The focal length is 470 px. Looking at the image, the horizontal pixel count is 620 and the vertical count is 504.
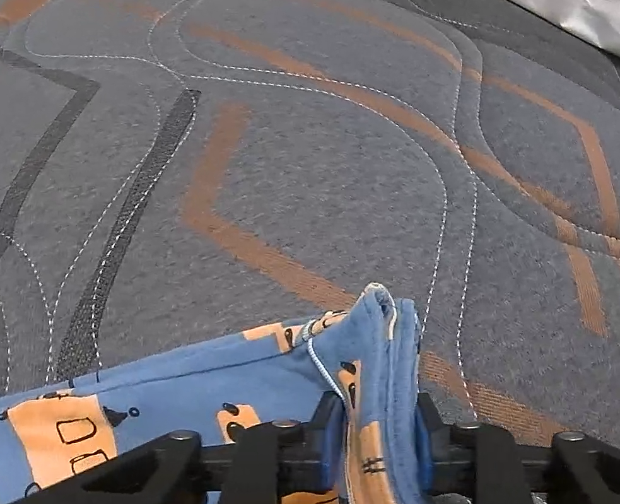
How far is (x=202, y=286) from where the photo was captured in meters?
0.216

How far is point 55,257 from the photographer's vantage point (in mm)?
221

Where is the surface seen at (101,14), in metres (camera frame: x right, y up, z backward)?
(-0.202, 0.224, -0.376)

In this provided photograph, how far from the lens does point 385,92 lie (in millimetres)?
315

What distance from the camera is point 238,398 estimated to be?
169mm

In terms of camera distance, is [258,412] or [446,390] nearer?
[258,412]

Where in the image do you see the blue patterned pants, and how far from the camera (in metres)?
(57, 436), 0.160 metres

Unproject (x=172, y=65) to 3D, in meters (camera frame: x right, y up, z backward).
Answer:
(-0.104, 0.137, -0.322)

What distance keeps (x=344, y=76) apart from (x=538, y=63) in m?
0.193

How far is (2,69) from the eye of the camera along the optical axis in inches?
12.79

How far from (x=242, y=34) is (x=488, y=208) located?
23.9cm

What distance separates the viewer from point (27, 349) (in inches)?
7.50

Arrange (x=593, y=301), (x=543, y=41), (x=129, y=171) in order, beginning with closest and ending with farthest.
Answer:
(x=593, y=301) → (x=129, y=171) → (x=543, y=41)

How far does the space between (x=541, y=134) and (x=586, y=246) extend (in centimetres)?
10.3

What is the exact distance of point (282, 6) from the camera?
15.23 inches

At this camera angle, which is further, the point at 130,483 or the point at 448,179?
the point at 448,179

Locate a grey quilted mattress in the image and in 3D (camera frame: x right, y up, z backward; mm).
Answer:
(308,121), at (-3, 81, -289)

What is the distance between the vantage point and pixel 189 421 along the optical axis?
0.538ft

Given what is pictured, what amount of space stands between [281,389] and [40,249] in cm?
15.4
